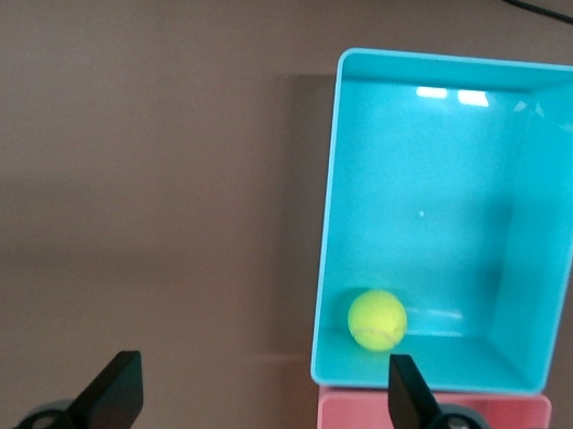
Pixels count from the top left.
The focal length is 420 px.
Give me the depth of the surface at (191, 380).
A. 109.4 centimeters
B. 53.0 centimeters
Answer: B
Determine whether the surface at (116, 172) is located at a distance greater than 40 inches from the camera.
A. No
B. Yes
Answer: A
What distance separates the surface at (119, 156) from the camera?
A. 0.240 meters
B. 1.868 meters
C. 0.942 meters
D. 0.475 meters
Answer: D
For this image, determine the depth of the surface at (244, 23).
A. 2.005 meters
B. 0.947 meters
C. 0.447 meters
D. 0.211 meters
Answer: C
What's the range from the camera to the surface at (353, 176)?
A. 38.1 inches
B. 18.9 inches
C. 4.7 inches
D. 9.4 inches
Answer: B
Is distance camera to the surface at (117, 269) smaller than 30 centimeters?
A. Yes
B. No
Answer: B
